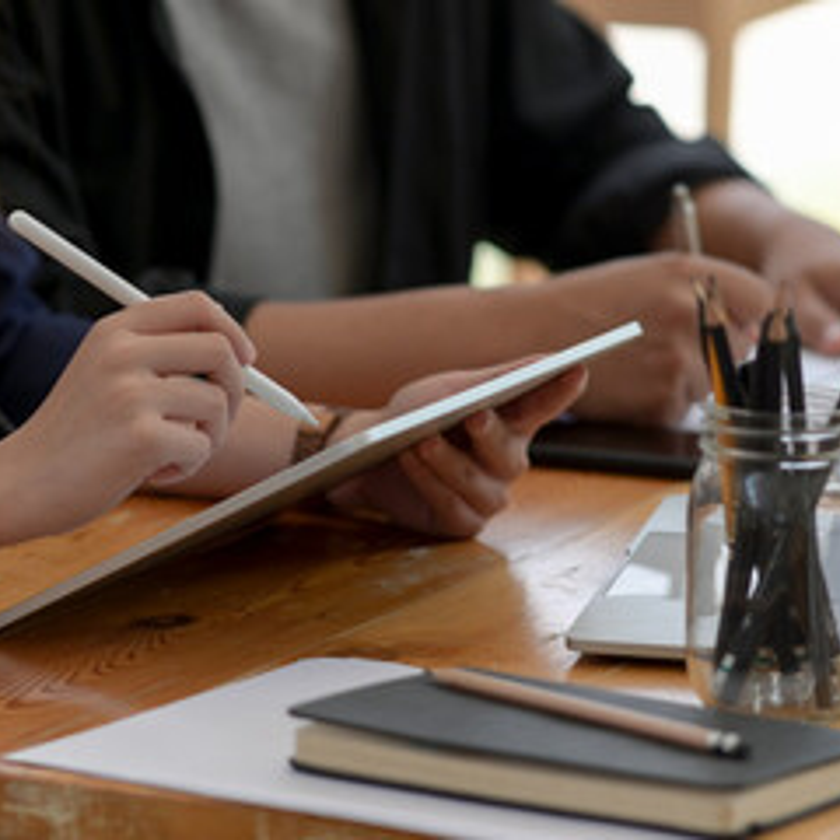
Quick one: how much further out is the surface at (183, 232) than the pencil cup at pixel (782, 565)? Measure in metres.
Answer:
0.8 m, approximately.
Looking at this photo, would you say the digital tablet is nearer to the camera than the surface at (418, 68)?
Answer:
Yep
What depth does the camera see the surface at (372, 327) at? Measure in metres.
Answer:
I'd say 2.2 m.
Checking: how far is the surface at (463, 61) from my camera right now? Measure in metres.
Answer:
Roughly 2.5 m.
